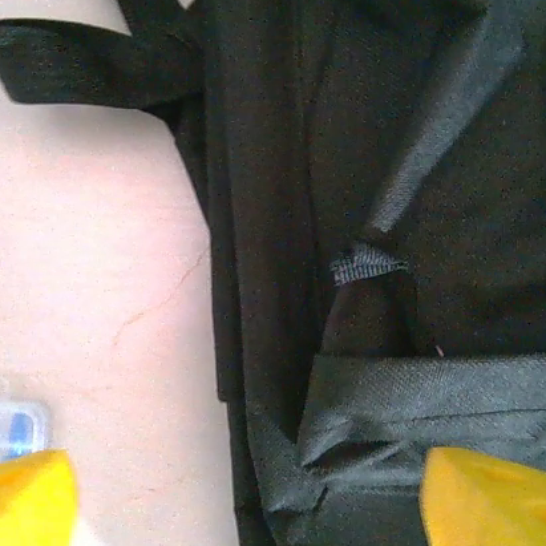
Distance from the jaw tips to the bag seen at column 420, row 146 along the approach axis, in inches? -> Approx. 3.0 inches.
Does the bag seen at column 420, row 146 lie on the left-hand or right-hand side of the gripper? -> Right, that's it.
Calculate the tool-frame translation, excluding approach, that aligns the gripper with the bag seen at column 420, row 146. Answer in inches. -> Move 1.9 inches to the right and 1.7 inches up.
